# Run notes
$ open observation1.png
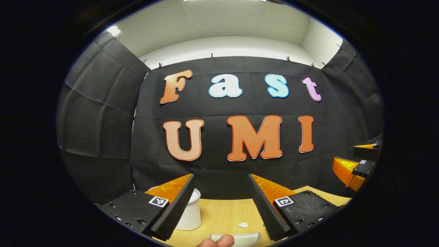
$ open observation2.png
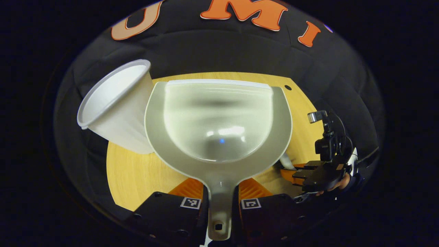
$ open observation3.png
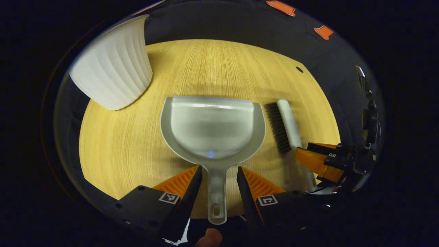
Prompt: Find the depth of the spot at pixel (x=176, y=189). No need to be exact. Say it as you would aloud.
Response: Nine centimetres

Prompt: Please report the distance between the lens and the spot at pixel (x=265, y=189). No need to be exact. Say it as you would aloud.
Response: Nine centimetres

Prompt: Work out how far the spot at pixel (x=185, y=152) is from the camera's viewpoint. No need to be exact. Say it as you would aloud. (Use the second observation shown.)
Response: Fifteen centimetres

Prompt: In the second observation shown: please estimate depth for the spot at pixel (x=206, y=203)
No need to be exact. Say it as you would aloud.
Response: Seven centimetres

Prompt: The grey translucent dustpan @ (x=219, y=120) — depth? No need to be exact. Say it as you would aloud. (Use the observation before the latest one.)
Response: Seventeen centimetres

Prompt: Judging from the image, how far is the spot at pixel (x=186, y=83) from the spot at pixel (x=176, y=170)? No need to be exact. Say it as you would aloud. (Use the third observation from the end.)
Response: Seventy centimetres

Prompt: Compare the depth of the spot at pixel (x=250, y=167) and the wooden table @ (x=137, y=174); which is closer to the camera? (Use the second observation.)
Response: The spot at pixel (x=250, y=167)

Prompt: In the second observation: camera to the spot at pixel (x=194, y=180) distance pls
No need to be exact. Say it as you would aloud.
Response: Eleven centimetres

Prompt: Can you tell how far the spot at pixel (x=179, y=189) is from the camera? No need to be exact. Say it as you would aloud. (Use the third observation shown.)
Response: Nine centimetres

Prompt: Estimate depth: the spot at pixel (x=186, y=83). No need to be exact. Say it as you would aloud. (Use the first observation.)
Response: Seventy-six centimetres

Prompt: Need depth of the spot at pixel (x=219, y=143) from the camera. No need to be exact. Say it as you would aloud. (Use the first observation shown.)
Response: Fifty-eight centimetres

